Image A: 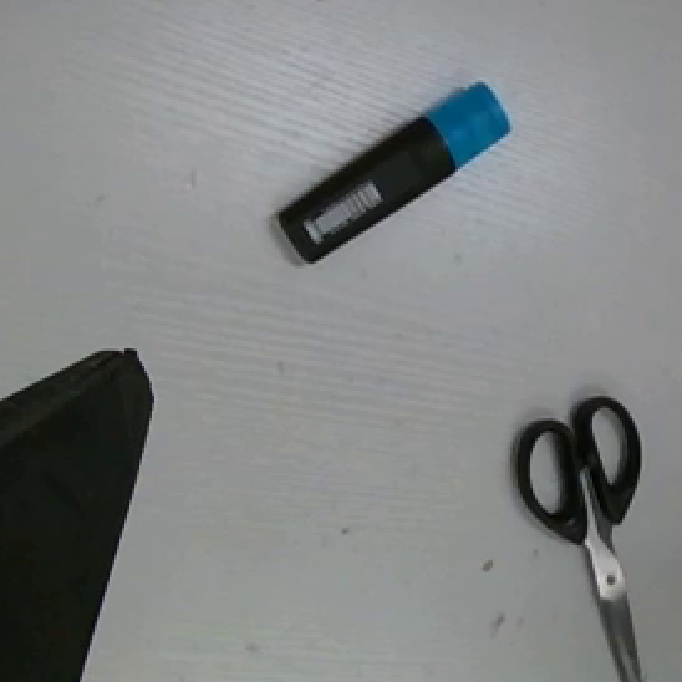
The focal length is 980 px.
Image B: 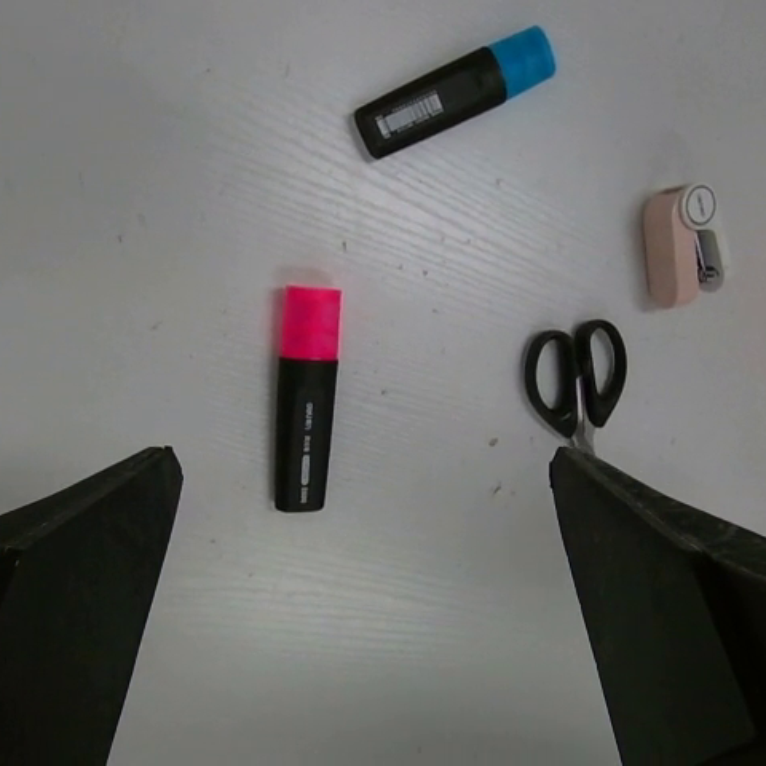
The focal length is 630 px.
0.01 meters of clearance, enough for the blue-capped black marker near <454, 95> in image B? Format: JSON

{"value": false}

